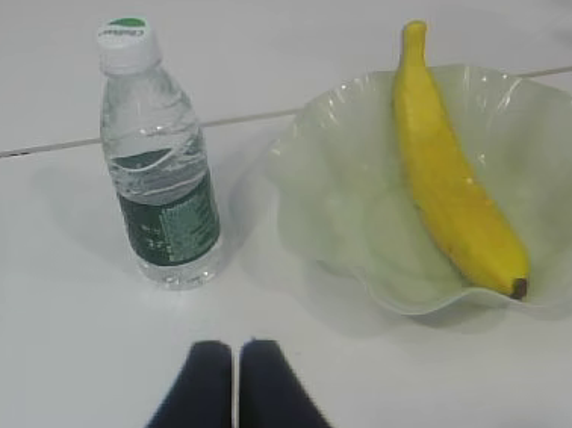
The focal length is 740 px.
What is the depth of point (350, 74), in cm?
62.7
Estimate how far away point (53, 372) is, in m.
0.45
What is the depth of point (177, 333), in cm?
45.3
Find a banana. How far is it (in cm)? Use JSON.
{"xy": [469, 230], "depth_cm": 42.7}
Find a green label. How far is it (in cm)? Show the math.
Pixel: (170, 235)
Edges: (129, 235), (217, 213)
Size in the image = √((217 - 129)² + (235 - 213)²) = 91 px
Physical size ≈ 5.5 cm
Distance from the camera = focal length · physical size / size in the image = 740 · 5.5 / 91 = 44.7 cm
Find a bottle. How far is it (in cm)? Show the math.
Pixel: (153, 147)
Edges: (108, 165), (203, 141)
Size in the image = √((203 - 108)² + (165 - 141)²) = 98 px
Physical size ≈ 5.5 cm
Distance from the camera = focal length · physical size / size in the image = 740 · 5.5 / 98 = 41.5 cm
